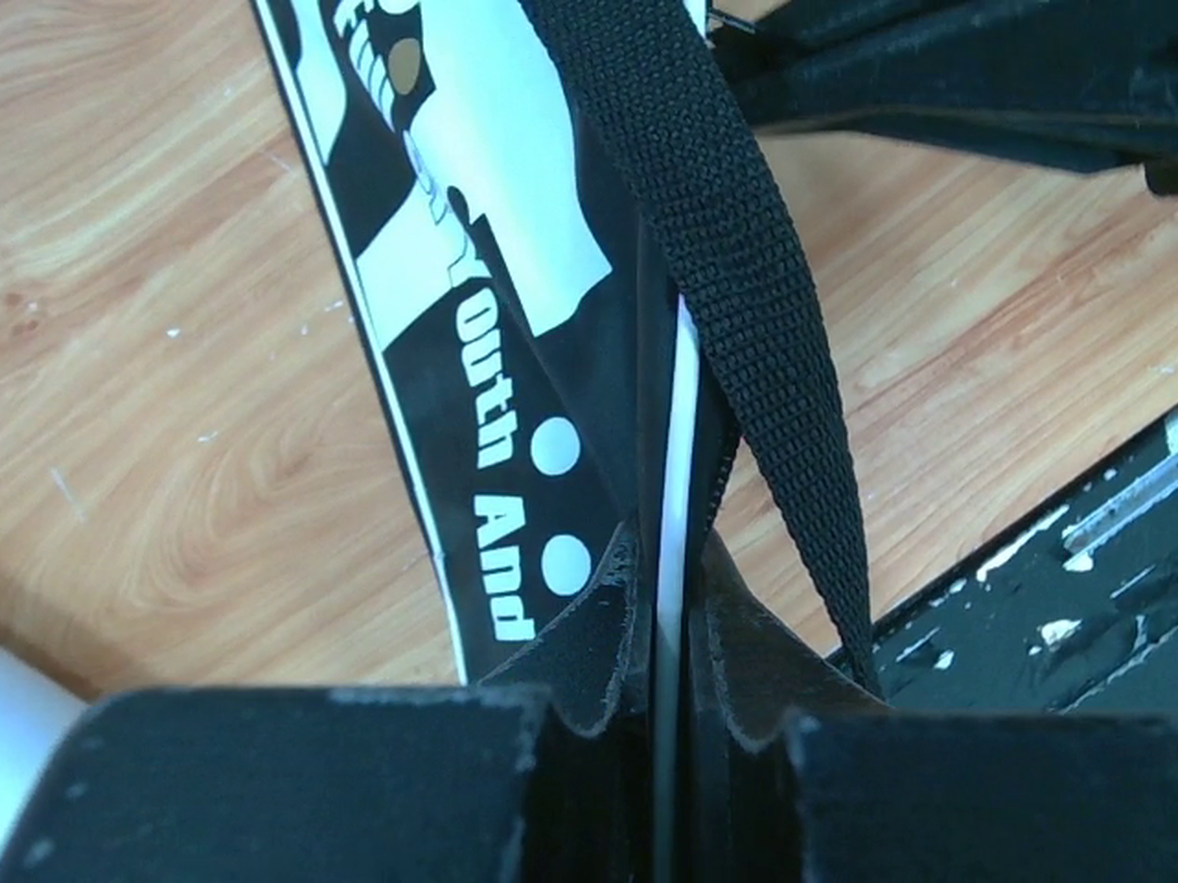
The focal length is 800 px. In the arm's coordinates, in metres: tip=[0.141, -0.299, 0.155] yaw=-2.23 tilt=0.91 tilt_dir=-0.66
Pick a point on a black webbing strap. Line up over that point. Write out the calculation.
Black webbing strap: pixel (646, 91)
Spot straight below the gripper: (669, 504)
Error right in the picture: about -0.005 m
Error up in the picture: about 0.064 m
Picture right, in the arm's axes = (cos(yaw), sin(yaw)) = (cos(-2.23), sin(-2.23)) = (-0.612, -0.790)
Picture up, in the arm's axes = (-sin(yaw), cos(yaw)) = (0.790, -0.612)
Move = error right * picture right + error up * picture up = -0.005 * (-0.612, -0.790) + 0.064 * (0.790, -0.612) = (0.054, -0.035) m
Goal = tip + move = (0.141, -0.299) + (0.054, -0.035) = (0.195, -0.334) m
Length of the move = sqrt(0.054^2 + (-0.035)^2) = 0.064 m
Already lined up (within 0.02 m)? 0.064 >= 0.02, so no
